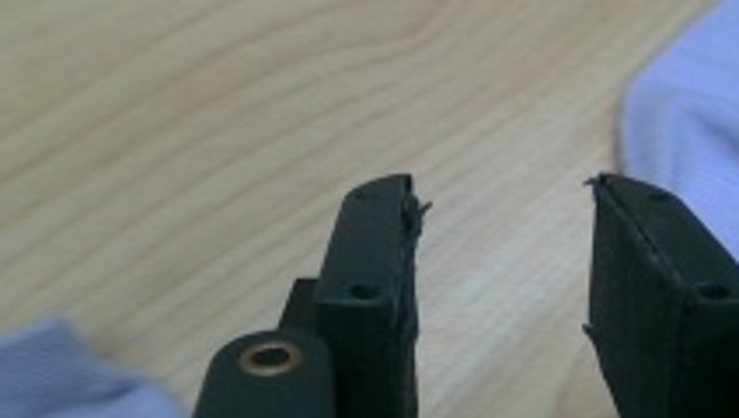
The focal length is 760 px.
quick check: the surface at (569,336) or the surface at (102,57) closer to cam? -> the surface at (569,336)
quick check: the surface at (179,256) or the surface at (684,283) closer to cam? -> the surface at (684,283)
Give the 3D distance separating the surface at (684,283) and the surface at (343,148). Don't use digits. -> four inches
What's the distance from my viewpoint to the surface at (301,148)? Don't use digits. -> seven inches
